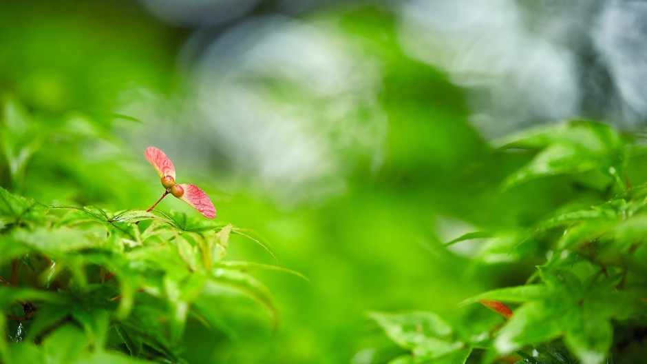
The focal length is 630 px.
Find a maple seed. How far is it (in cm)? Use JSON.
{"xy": [178, 189], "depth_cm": 21.5}
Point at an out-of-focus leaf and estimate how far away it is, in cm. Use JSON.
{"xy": [569, 152], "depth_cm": 24.3}
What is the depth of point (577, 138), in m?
0.247
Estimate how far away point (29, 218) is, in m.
0.182
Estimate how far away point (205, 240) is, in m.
0.186
